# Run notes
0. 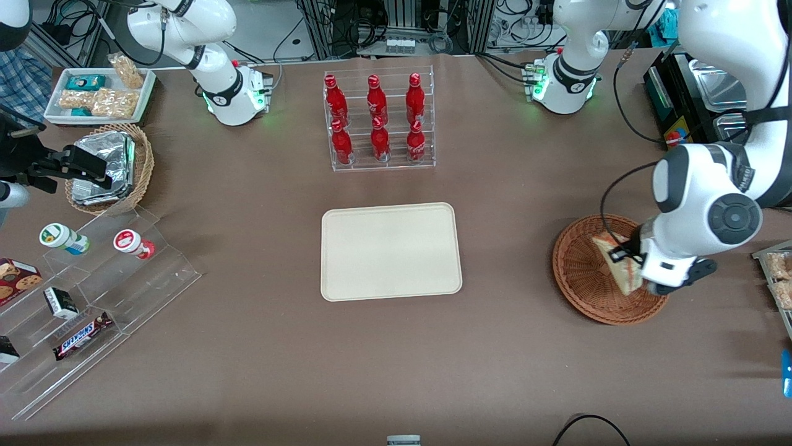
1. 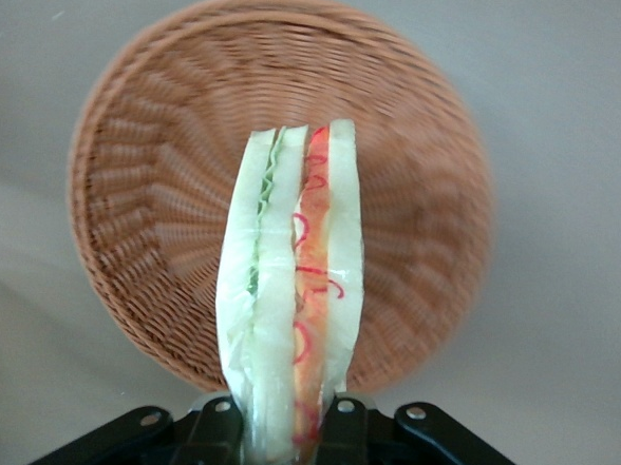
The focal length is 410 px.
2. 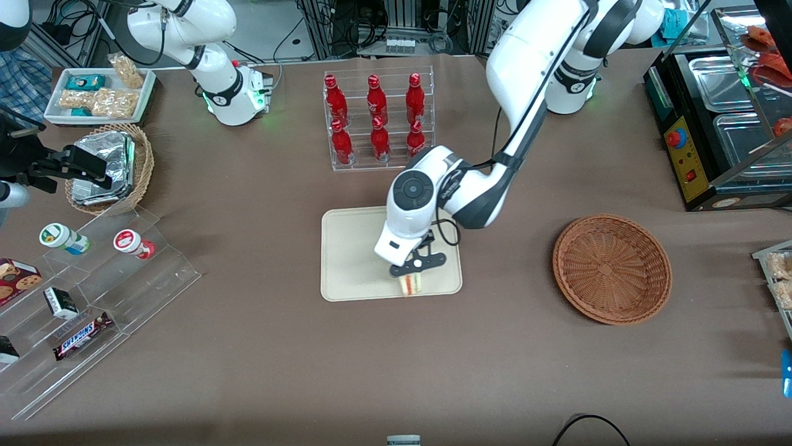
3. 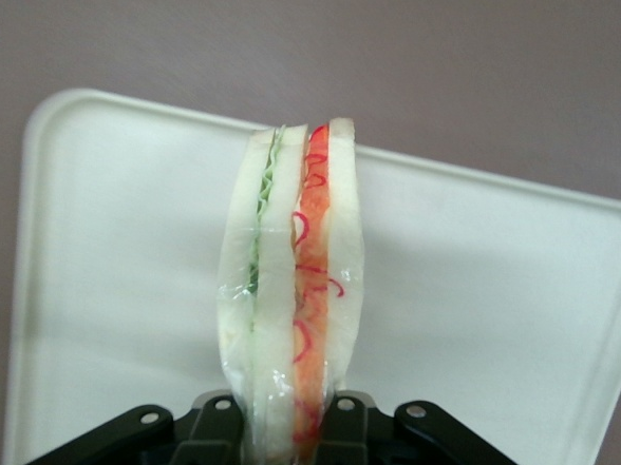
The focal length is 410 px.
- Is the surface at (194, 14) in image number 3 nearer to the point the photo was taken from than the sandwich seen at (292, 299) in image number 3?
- No.
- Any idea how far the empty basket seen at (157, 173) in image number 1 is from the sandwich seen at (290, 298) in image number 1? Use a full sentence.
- Measured in 3D, the distance from the empty basket seen at (157, 173) in image number 1 to the sandwich seen at (290, 298) in image number 1 is 24.5 centimetres.
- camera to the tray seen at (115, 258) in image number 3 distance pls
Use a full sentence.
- The tray seen at (115, 258) in image number 3 appears at a camera distance of 24.4 centimetres.
